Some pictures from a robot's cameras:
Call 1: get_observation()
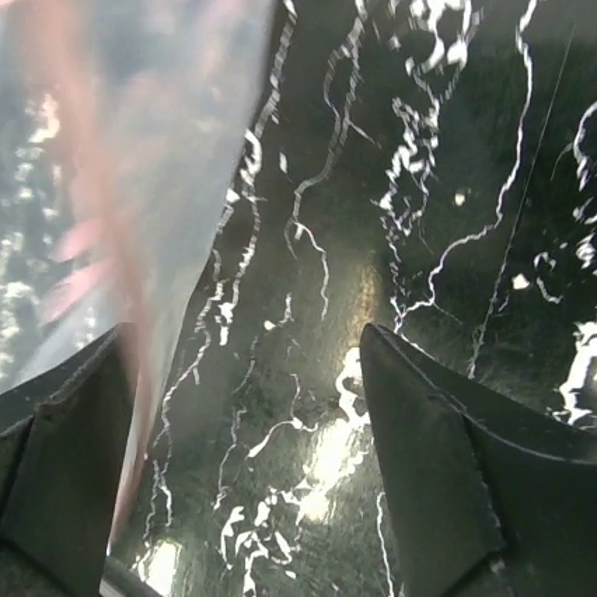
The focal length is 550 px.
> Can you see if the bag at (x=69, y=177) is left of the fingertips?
Yep
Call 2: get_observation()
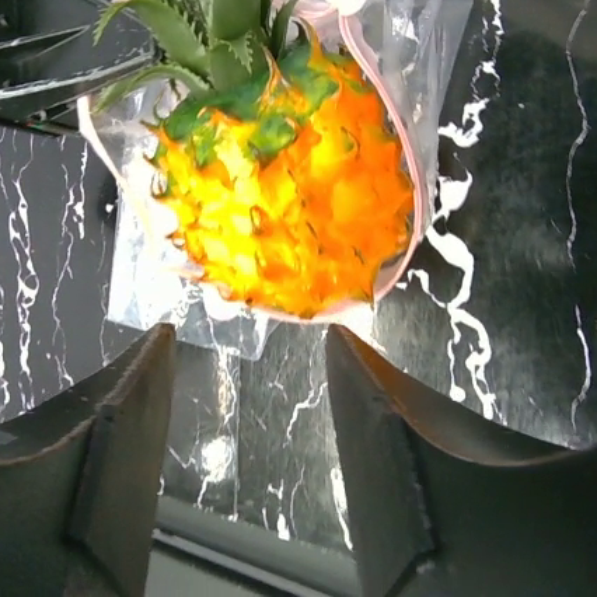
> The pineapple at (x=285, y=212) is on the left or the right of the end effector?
Right.
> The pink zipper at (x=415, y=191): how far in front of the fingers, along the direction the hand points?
73 mm forward.
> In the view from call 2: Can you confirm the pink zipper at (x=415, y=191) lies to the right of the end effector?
Yep
